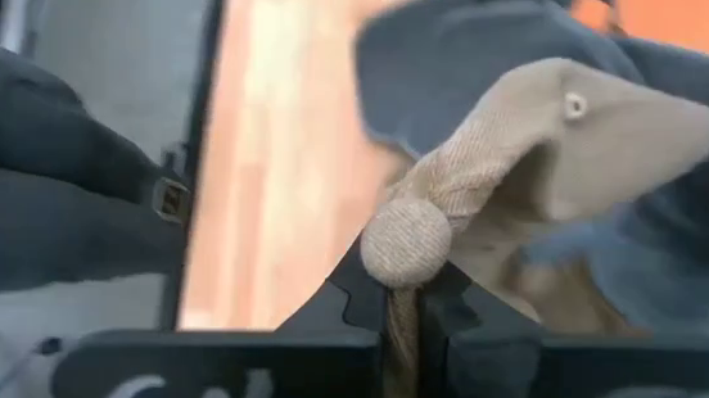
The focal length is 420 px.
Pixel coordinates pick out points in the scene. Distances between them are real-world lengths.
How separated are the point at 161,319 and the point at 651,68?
1.848 feet

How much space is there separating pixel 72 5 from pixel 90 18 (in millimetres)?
179

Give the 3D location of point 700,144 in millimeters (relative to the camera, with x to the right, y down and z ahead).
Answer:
(99, -16, 120)

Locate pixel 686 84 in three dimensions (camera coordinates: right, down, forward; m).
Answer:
(0.268, -0.093, 0.339)

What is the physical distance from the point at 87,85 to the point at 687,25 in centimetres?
221.0

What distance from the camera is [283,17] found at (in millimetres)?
571

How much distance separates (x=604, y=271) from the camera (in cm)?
34.2

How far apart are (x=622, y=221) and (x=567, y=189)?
27.4cm

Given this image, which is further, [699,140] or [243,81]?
[243,81]

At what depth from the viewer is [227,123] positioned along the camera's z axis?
550 mm

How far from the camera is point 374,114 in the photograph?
47.1 centimetres

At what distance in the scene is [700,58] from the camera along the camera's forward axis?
0.33 m

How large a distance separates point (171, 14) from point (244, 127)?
5.584 ft

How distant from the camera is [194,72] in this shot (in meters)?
0.58

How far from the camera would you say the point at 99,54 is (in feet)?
6.38

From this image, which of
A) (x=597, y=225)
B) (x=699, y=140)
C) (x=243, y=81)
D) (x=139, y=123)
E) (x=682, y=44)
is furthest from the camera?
(x=139, y=123)

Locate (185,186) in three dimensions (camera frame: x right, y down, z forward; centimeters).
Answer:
(-21.4, -1.6, 52.7)

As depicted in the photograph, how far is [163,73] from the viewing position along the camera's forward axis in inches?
71.38

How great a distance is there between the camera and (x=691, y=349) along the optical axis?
3.8 cm

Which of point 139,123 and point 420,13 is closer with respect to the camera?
point 420,13

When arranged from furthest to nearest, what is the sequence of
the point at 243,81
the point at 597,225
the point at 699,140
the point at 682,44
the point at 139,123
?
the point at 139,123
the point at 243,81
the point at 682,44
the point at 597,225
the point at 699,140

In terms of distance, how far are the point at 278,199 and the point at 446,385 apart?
45.3cm
